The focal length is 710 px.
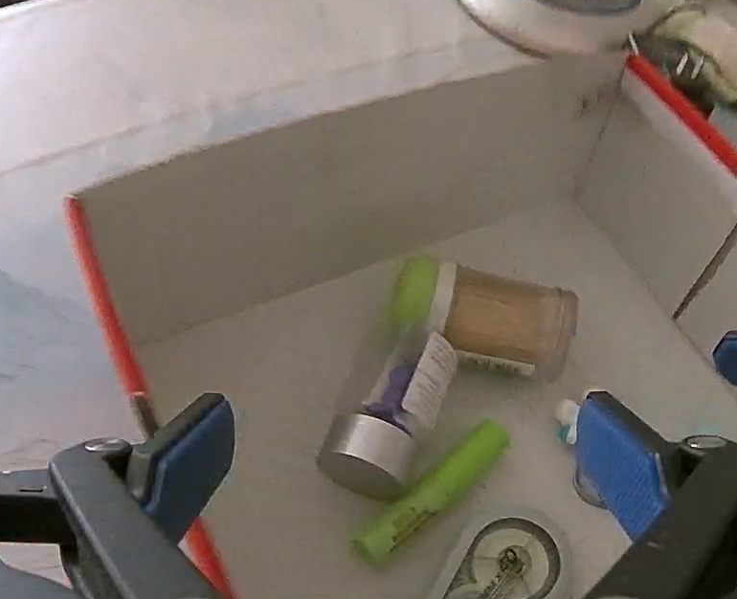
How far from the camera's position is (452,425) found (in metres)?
0.32

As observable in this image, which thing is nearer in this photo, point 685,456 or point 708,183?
point 685,456

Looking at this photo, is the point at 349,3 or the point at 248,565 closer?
the point at 248,565

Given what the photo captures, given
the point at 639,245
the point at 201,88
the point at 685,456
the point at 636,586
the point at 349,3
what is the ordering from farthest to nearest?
the point at 349,3, the point at 201,88, the point at 639,245, the point at 685,456, the point at 636,586

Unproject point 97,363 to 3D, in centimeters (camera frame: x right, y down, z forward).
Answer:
(-12.8, 3.1, 32.3)

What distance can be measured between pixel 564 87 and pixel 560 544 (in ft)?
0.70

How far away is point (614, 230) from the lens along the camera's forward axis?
389 mm

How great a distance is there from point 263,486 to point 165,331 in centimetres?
8.5

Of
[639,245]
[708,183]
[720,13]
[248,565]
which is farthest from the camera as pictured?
[720,13]

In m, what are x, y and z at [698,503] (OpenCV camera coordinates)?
(0.041, 0.027, 0.082)

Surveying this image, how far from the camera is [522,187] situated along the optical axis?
1.252 feet

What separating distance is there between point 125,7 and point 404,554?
0.42 metres

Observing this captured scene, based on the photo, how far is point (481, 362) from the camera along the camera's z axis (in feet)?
1.04

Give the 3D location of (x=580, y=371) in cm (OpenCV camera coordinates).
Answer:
(10.4, 3.7, 34.5)

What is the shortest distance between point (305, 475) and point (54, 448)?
11.3 centimetres

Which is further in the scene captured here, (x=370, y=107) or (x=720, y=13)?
(x=720, y=13)

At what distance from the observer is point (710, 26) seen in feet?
1.79

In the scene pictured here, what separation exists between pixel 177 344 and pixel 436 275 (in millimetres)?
124

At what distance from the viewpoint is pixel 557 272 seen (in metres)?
0.38

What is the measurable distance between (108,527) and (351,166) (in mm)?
242

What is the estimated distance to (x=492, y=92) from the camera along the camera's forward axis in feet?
1.03

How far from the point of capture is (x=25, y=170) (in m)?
0.39

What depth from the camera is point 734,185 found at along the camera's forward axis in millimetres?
298
